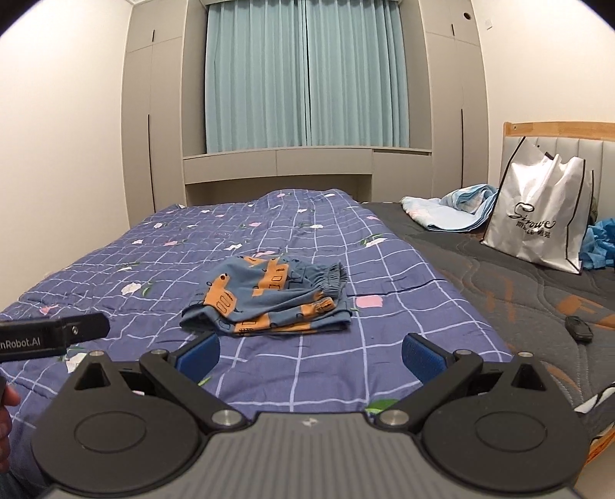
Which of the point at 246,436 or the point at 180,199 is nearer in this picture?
the point at 246,436

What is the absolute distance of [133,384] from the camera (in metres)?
0.07

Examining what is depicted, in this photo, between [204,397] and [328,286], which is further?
[328,286]

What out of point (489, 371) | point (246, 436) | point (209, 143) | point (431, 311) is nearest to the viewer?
point (246, 436)

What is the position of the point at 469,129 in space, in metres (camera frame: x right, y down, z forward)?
(1.253, -1.085, 1.810)

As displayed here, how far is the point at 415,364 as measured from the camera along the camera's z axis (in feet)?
0.37

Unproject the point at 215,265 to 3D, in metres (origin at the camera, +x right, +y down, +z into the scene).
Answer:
(-0.211, -0.003, 0.607)

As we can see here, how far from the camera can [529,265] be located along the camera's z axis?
587mm

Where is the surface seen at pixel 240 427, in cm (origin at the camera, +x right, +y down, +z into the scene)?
(-1.5, 3.5, 5.4)

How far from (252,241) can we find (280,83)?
2.03 metres

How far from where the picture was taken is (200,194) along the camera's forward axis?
2.08m

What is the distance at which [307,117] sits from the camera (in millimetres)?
2181

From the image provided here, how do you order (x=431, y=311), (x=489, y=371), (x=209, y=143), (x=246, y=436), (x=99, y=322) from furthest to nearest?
(x=209, y=143), (x=431, y=311), (x=99, y=322), (x=489, y=371), (x=246, y=436)

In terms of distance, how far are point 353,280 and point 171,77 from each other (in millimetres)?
2136

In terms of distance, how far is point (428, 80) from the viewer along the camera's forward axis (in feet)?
5.57

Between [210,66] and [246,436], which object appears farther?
[210,66]

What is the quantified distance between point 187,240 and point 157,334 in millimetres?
502

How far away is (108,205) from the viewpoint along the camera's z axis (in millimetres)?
1678

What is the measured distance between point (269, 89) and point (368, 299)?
2334 mm

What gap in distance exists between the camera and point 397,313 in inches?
13.82

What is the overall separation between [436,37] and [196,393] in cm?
256.8

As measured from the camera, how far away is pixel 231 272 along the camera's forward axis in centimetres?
40.4

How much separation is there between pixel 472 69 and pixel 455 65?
0.17 m
